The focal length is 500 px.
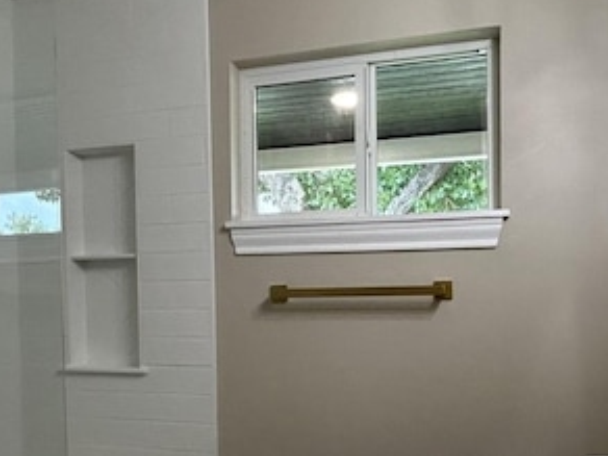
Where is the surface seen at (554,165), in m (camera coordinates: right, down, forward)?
(0.74, -0.16, 1.49)

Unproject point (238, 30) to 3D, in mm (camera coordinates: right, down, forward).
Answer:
(-222, -644, 1824)

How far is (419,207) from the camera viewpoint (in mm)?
1680

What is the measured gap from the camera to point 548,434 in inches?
54.6

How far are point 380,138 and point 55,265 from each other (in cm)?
114

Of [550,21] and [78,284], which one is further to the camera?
[78,284]

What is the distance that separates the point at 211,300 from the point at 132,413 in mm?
509

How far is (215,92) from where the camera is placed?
5.96ft

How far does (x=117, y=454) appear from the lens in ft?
5.58

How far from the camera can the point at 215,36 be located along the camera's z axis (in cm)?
184

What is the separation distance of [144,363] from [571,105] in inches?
63.0

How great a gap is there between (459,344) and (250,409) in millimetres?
722

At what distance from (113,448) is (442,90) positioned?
170cm

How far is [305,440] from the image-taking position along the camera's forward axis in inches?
61.3

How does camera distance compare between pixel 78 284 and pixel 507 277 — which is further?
pixel 78 284

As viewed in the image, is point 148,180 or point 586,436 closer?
point 586,436

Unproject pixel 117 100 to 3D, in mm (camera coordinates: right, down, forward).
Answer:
(-664, -426, 1877)

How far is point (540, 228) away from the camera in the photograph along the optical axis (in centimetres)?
148

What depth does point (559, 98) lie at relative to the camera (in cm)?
152

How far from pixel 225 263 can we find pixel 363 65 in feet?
2.67

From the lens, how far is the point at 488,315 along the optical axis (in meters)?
1.48
